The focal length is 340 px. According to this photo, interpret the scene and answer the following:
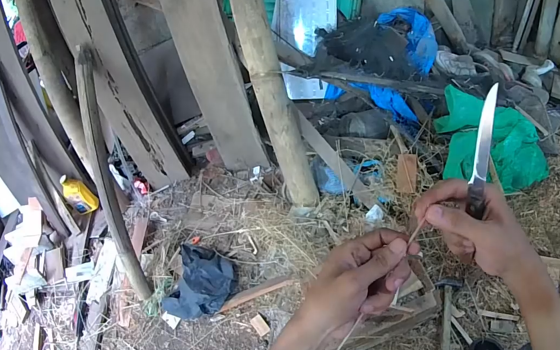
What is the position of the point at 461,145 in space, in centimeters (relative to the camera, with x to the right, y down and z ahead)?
(50.0, -8.0, 82.9)

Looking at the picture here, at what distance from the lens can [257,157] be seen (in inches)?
46.41

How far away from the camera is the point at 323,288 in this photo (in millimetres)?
278

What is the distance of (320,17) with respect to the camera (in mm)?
1100

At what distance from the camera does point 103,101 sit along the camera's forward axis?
1.034 metres

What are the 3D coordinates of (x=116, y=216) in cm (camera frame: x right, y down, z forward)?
(-50.0, 12.5, 92.3)

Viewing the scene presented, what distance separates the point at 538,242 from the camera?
70.3 cm

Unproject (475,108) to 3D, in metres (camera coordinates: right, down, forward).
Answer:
(0.537, -0.187, 0.804)

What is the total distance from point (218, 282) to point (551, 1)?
165.3 cm

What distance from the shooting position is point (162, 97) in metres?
1.191

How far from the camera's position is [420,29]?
3.718ft

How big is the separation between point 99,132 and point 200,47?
16.19 inches

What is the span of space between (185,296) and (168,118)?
2.074 ft

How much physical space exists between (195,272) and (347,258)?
2.475 ft

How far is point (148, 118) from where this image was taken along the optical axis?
109.2cm

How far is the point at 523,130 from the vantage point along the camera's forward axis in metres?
0.773

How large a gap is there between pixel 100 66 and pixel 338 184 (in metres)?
0.864

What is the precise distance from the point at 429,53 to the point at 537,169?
0.579 m
